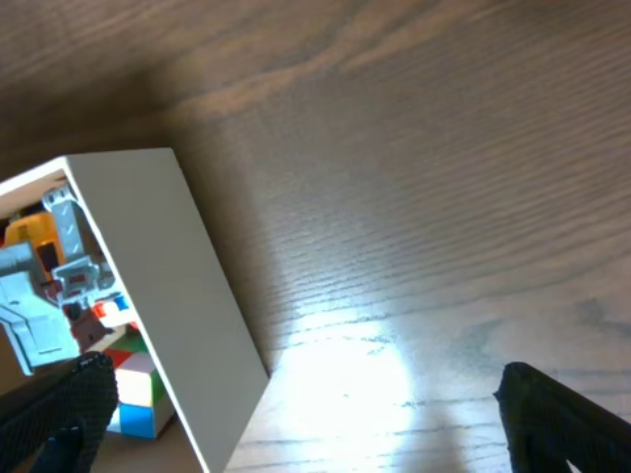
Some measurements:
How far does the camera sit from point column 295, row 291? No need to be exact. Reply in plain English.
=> Point column 295, row 291 appears at a camera distance of 30 centimeters.
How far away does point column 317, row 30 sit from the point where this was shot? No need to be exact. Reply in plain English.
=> Along the camera's viewing axis, point column 317, row 30 is 26 centimeters out.
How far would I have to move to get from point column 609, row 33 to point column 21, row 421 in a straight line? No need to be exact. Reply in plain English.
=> The distance separating point column 609, row 33 and point column 21, row 421 is roughly 30 centimeters.
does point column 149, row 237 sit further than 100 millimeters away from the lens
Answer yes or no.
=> Yes
